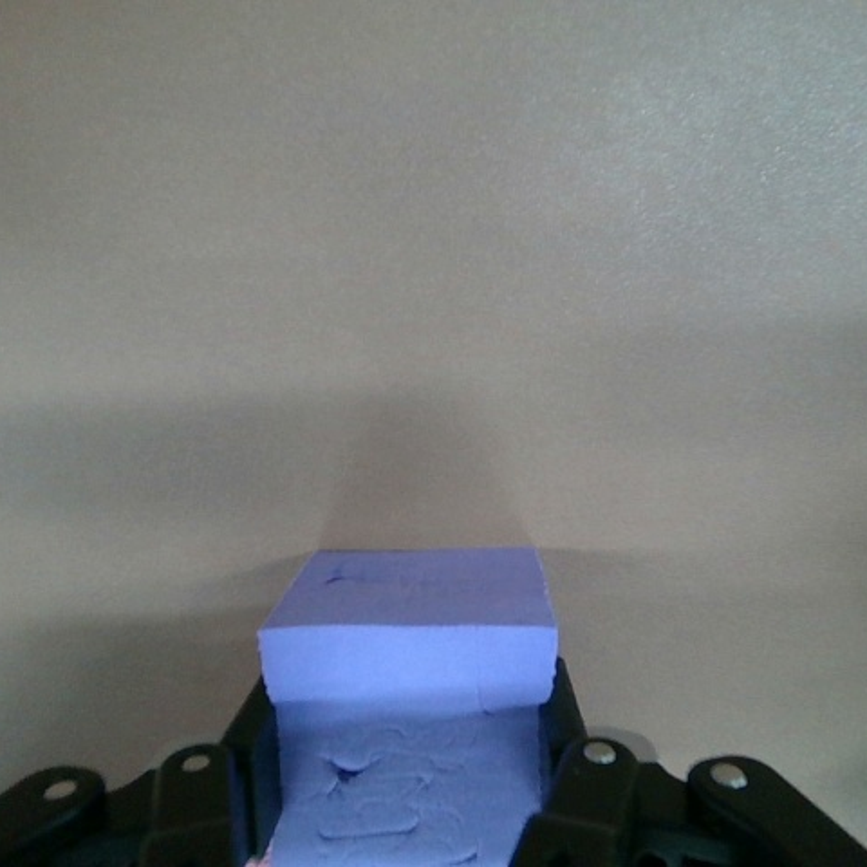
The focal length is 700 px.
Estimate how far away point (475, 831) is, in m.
0.129
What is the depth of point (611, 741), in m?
0.116
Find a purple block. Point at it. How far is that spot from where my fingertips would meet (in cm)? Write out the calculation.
Where the fingertips would meet: at (415, 690), depth ≈ 16.4 cm
Purple block: at (447, 631), depth ≈ 13.0 cm
Forward = object depth − fingertip depth = 13.0 − 16.4 = -3.4 cm
Right of the fingertips ≈ 0.8 cm
Down from the fingertips ≈ -2.4 cm
Total distance = √(forward² + right² + down²) = √((-3.4)² + 0.8² + (-2.4)²) = 4.2 cm
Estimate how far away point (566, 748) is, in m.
0.118
